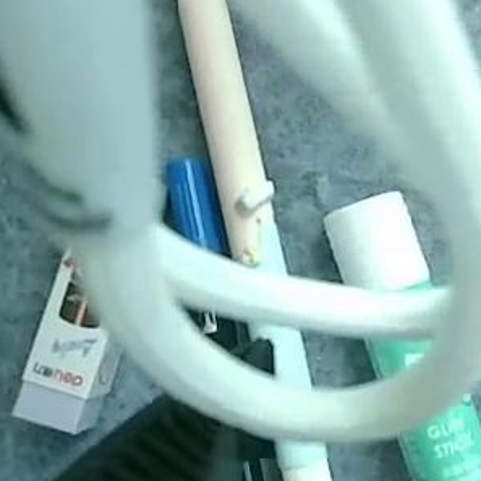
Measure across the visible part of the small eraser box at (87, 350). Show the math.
Actual size ≈ 1.9 cm
Edges: (37, 334), (118, 361)
Size in the image = √((118 - 37)² + (361 - 334)²) = 85 px
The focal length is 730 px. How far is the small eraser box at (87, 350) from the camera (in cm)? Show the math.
Distance = focal length × actual size / size in the image = 730 × 1.9 / 85 = 16.3 cm
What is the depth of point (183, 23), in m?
0.18
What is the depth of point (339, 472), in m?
0.18
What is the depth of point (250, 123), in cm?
17.7
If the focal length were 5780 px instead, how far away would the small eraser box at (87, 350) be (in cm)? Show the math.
Distance = focal length × actual size / size in the image = 5780 × 1.9 / 85 = 129.2 cm
